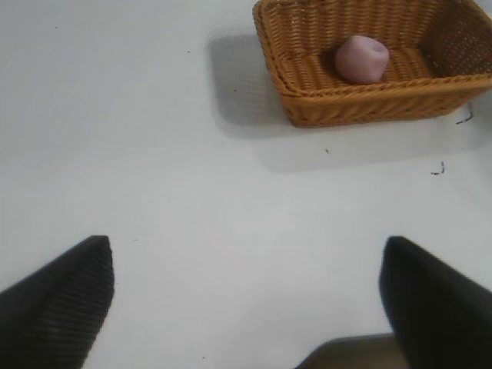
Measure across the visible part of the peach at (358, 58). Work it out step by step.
True size ≈ 6.1 cm
Edges: (336, 53), (387, 66)
Size in the image = sqrt((387 - 336)^2 + (66 - 53)^2) = 53 px
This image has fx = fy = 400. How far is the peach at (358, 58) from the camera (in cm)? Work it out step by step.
Depth = focal length * true size / size in the image = 400 * 6.1 / 53 = 46.0 cm
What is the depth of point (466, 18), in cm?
45.4
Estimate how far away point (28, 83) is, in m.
0.470
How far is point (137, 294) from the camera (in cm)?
33.0
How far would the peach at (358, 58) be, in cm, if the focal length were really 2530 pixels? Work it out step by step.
Depth = focal length * true size / size in the image = 2530 * 6.1 / 53 = 291.2 cm
